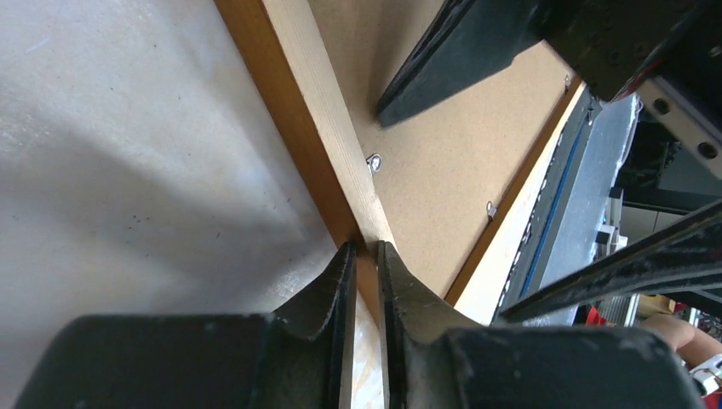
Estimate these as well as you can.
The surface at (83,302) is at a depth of 89 mm.
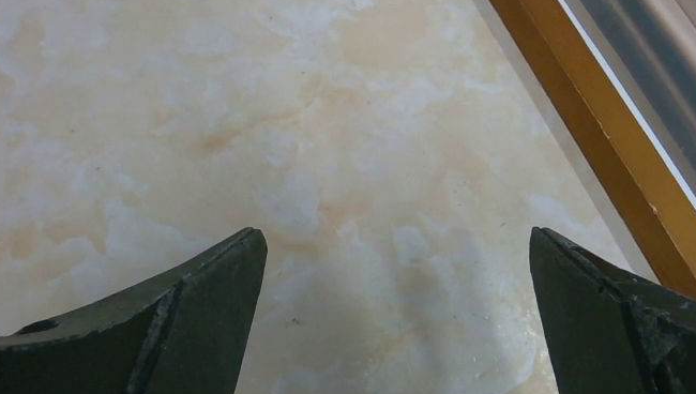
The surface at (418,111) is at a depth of 213 mm.
